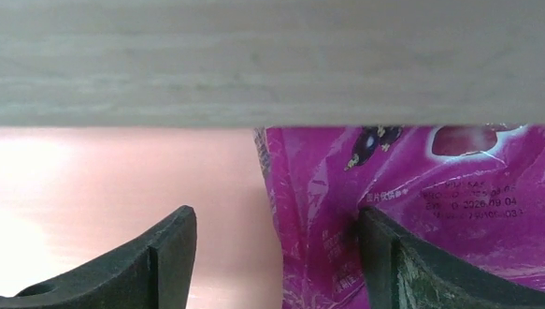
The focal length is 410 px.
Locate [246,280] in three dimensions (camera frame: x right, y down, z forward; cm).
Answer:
(-1.1, 5.5, 17.6)

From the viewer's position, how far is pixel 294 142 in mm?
123

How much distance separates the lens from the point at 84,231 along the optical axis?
196mm

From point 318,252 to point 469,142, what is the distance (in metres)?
0.063

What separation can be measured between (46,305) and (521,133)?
0.459 feet

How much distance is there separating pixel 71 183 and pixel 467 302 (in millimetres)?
201

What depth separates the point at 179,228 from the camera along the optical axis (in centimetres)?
12.3

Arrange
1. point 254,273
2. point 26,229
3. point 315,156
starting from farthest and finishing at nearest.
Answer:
point 26,229
point 254,273
point 315,156

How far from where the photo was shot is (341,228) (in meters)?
0.134

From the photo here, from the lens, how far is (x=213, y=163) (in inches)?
8.17

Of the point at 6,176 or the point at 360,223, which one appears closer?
the point at 360,223

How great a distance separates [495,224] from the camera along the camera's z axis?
0.433ft

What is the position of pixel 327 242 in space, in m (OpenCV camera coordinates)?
(0.018, 0.029, 0.132)

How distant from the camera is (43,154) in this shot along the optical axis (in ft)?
0.727

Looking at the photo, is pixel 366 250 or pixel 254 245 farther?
pixel 254 245

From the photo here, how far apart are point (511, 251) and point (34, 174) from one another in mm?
224

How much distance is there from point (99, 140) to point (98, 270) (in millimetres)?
150

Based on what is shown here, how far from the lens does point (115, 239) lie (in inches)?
7.58

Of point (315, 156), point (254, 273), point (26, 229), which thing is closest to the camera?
point (315, 156)

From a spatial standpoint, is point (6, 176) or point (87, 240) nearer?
point (87, 240)

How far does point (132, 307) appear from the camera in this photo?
0.085m

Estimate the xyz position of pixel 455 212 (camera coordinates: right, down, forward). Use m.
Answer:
(0.062, 0.019, 0.134)
